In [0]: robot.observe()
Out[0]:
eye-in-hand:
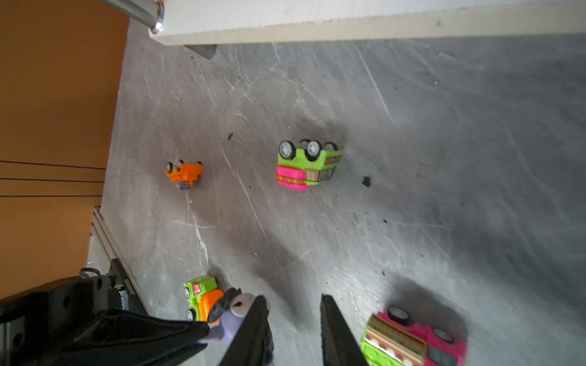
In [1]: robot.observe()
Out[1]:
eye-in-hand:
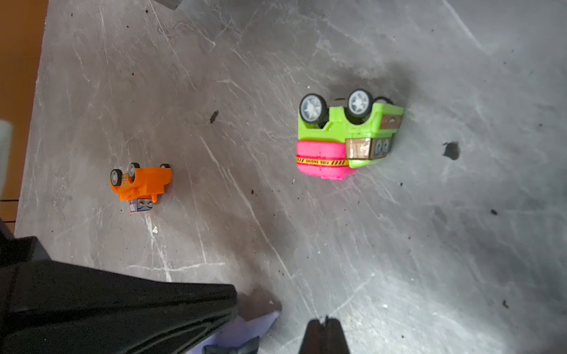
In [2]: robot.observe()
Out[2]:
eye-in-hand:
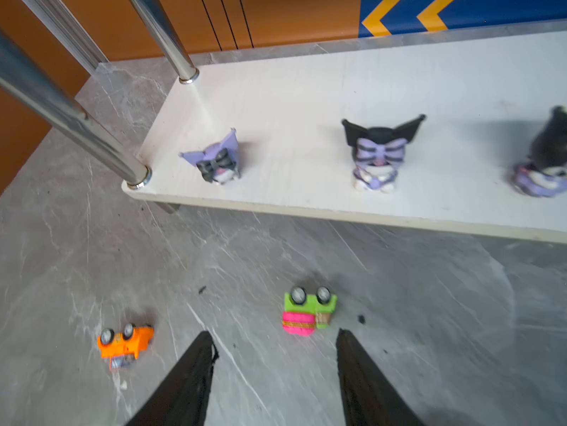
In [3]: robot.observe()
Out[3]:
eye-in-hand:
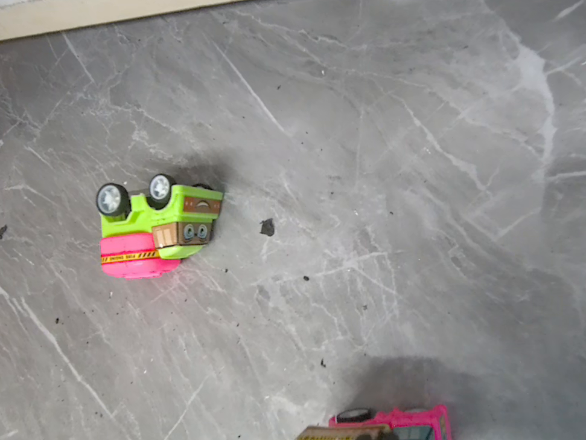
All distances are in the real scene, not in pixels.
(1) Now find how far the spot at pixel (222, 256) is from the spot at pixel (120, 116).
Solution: about 9.8 centimeters
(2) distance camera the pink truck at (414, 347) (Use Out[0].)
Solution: about 11.2 centimeters
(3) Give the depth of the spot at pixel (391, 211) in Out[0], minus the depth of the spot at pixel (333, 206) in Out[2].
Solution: -5.5 centimeters
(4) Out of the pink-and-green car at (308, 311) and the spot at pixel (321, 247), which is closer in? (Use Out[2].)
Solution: the pink-and-green car at (308, 311)
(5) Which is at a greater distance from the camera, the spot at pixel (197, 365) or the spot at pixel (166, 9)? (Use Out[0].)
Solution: the spot at pixel (197, 365)
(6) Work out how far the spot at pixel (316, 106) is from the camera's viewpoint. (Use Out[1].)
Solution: about 13.3 centimeters
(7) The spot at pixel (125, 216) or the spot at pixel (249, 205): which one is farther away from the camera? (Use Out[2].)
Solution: the spot at pixel (125, 216)
